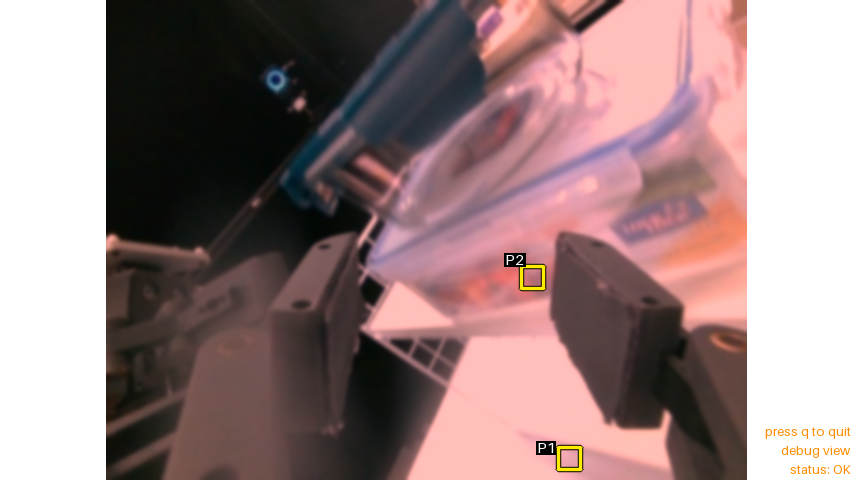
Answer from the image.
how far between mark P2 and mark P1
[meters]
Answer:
~0.262 meters
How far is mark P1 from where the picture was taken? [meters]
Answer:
~0.383 meters
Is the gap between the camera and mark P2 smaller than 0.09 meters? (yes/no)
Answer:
No
